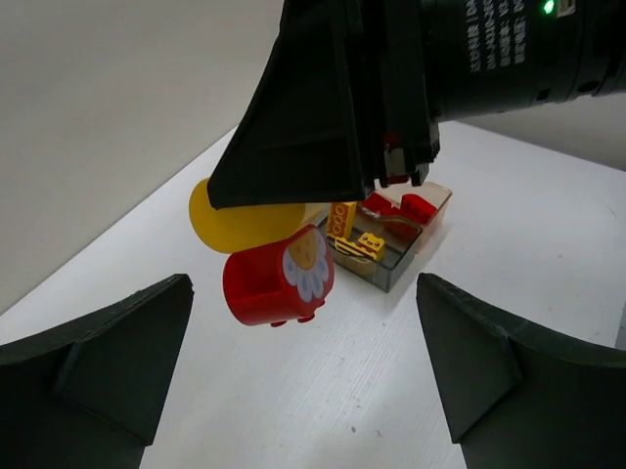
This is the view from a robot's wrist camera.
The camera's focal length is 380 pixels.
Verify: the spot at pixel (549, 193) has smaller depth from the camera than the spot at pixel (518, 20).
No.
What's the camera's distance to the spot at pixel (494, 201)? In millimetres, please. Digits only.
596
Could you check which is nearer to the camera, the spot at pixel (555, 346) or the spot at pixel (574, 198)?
spot at pixel (555, 346)
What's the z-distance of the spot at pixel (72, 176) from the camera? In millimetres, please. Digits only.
540
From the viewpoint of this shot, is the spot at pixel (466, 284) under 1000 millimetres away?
Yes.
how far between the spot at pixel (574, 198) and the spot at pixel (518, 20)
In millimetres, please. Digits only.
584
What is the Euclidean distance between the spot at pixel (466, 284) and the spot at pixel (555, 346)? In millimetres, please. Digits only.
462
